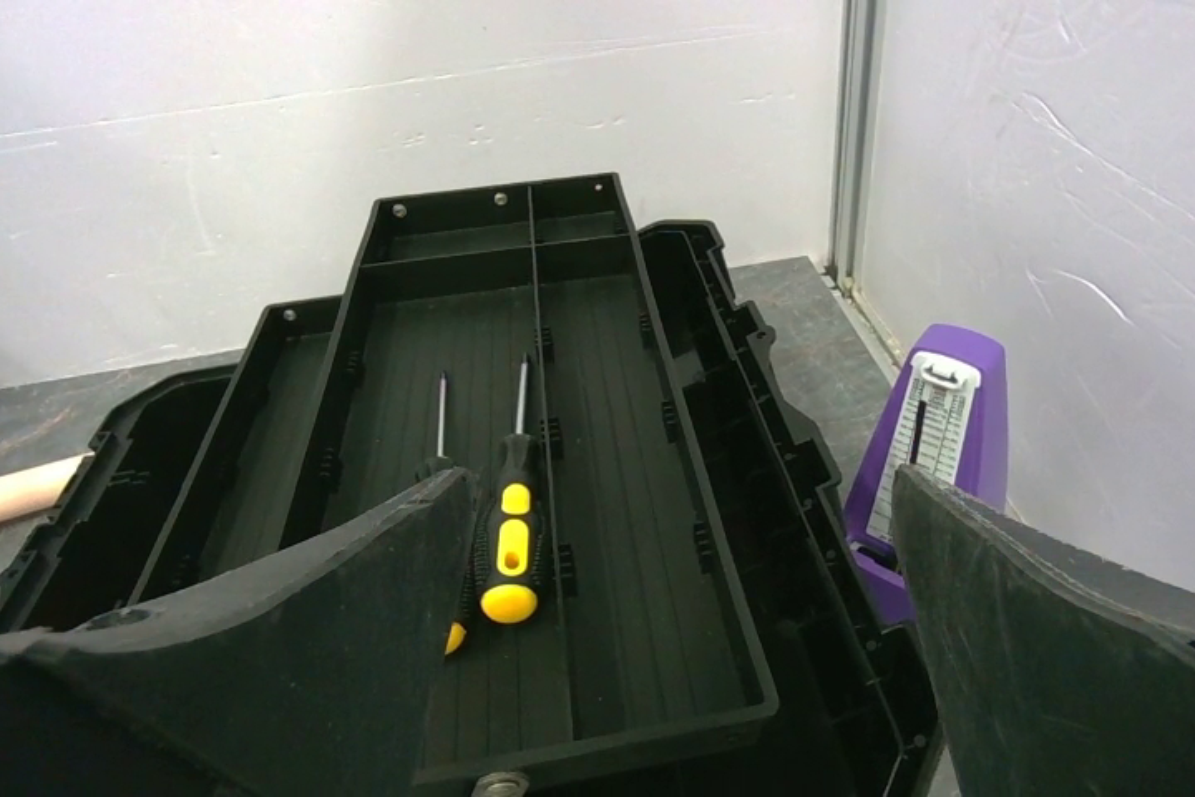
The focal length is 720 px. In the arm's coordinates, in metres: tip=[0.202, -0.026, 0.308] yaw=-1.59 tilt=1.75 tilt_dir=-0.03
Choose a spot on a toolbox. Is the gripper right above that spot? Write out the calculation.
Toolbox: pixel (702, 671)
Spot straight below the gripper: (713, 723)
Offset right in the image: about -0.003 m
Offset up in the image: about 0.017 m
Image right, in the arm's axes = (cos(yaw), sin(yaw)) = (cos(-1.59), sin(-1.59)) = (-0.019, -1.000)
Image up, in the arm's axes = (-sin(yaw), cos(yaw)) = (1.000, -0.019)
Move = offset right * image right + offset up * image up = -0.003 * (-0.019, -1.000) + 0.017 * (1.000, -0.019) = (0.017, 0.003) m
Target = tip + move = (0.202, -0.026) + (0.017, 0.003) = (0.219, -0.023) m
Length of the move = sqrt(0.017^2 + 0.003^2) = 0.017 m
Lined up (within 0.02 m)? 0.017 < 0.02, so yes
